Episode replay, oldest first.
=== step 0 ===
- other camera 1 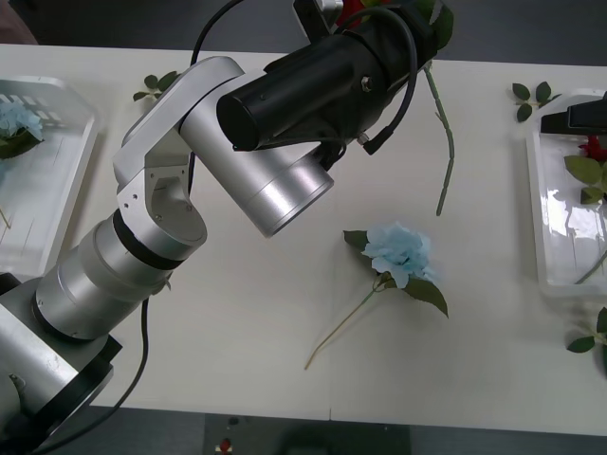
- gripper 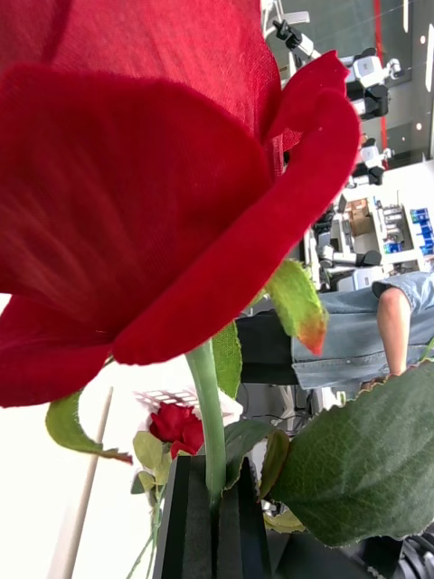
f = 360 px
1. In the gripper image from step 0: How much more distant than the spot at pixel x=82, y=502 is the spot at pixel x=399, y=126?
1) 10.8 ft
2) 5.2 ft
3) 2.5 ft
1
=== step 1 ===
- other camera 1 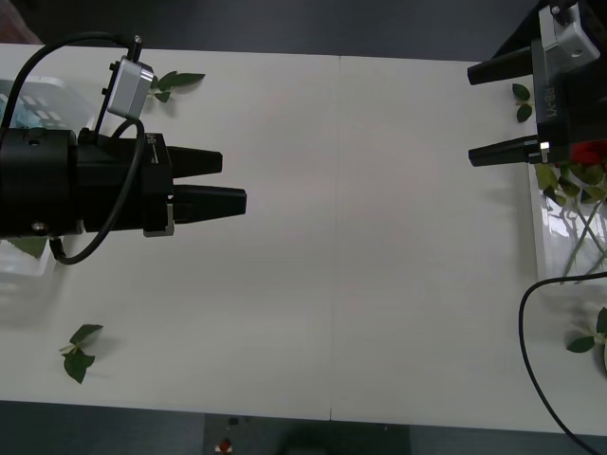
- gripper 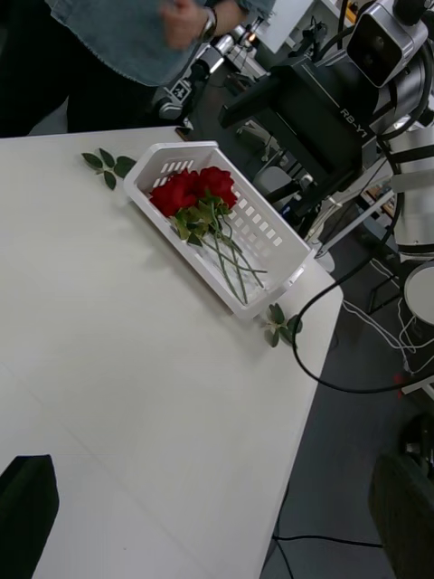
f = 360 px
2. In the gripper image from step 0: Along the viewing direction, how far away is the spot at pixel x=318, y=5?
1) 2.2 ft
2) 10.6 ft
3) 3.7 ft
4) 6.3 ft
2
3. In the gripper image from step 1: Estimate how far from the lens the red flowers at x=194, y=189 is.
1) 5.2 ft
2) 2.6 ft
2
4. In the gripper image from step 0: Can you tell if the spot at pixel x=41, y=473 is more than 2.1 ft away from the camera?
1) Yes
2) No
2
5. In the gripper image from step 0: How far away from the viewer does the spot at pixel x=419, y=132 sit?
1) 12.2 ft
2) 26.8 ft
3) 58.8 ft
1
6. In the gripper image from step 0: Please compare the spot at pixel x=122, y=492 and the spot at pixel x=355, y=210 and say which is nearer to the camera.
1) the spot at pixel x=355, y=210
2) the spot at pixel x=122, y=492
2
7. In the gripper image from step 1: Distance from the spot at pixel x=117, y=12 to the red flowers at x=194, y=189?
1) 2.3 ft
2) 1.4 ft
2
